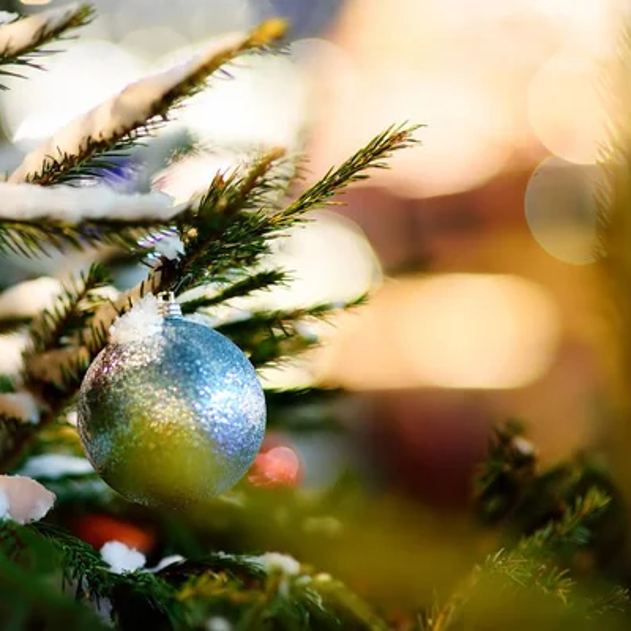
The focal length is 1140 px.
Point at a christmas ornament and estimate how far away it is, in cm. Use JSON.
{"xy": [169, 409], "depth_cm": 44.1}
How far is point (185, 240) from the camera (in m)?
0.445
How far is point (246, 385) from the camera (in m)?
0.457
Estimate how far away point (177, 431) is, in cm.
44.0
